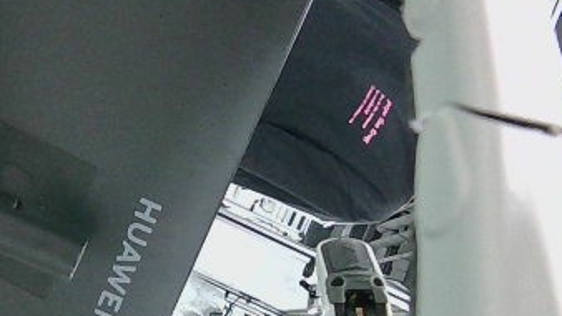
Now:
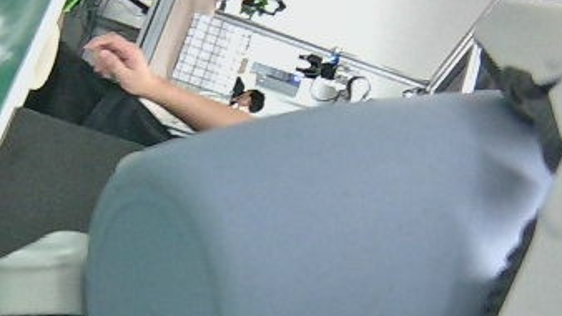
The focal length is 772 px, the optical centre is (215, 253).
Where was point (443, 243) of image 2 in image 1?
out of view
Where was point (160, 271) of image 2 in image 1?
out of view
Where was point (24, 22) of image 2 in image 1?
out of view
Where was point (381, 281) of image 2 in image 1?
out of view
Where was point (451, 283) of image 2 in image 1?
out of view
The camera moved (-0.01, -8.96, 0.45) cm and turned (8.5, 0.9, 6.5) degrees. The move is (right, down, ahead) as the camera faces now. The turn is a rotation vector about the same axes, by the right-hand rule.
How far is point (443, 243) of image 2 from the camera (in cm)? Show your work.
In image 1: out of view, so can't triangulate
Depth ≈ 9.5 cm
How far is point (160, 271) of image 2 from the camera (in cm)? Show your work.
In image 1: out of view, so can't triangulate
Depth ≈ 10.5 cm
